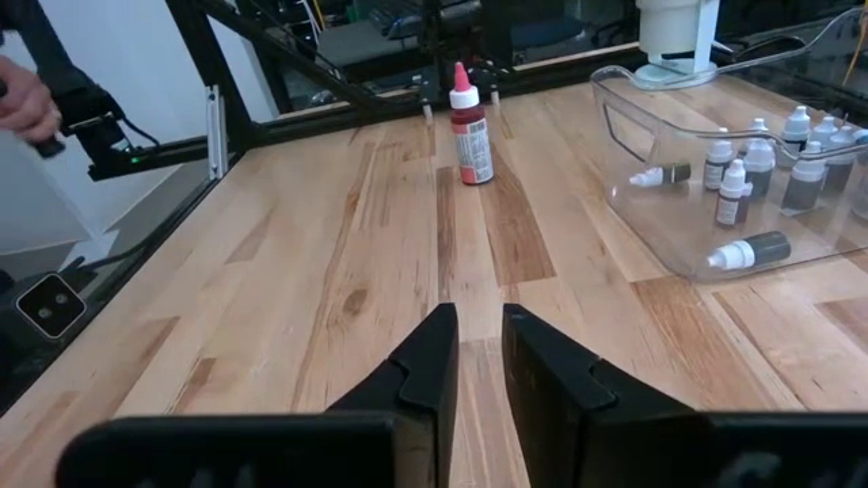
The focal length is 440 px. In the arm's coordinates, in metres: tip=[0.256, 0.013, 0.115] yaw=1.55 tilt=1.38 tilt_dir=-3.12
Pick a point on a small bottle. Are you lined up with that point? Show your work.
Small bottle: pixel (468, 113)
Where the gripper would land, going straight down: below the image
Error right in the image ≈ 0.009 m
Error up in the image ≈ 0.347 m
Image right, in the arm's axes = (cos(yaw), sin(yaw)) = (cos(1.55), sin(1.55)) = (0.021, 1.000)
Image up, in the arm's axes = (-sin(yaw), cos(yaw)) = (-1.000, 0.021)
Move = error right * image right + error up * image up = 0.009 * (0.021, 1.000) + 0.347 * (-1.000, 0.021) = (-0.347, 0.016) m
Goal = tip + move = (0.256, 0.013) + (-0.347, 0.016) = (-0.091, 0.029) m
Length of the move = sqrt((-0.347)^2 + 0.016^2) = 0.347 m
Lined up (within 0.02 m)? 0.347 >= 0.02, so no
